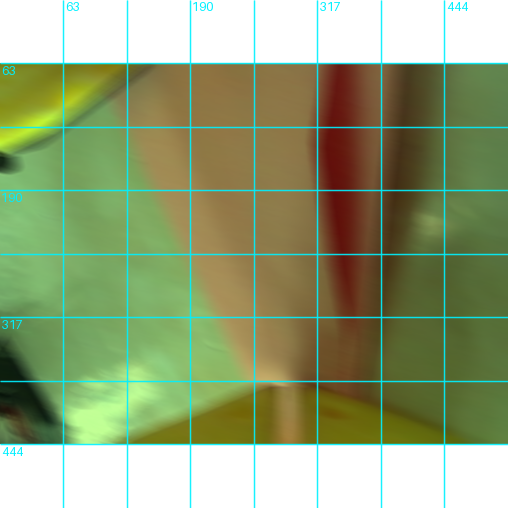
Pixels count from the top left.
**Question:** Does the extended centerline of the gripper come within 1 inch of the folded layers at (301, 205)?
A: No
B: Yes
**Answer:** A

